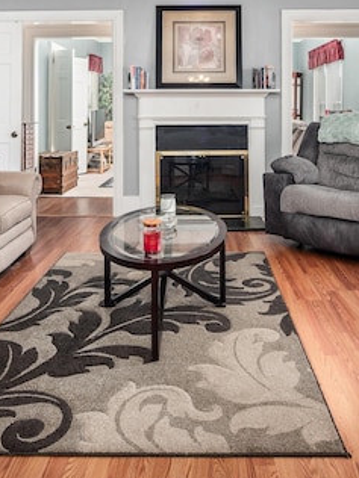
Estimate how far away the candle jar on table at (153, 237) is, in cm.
272.5
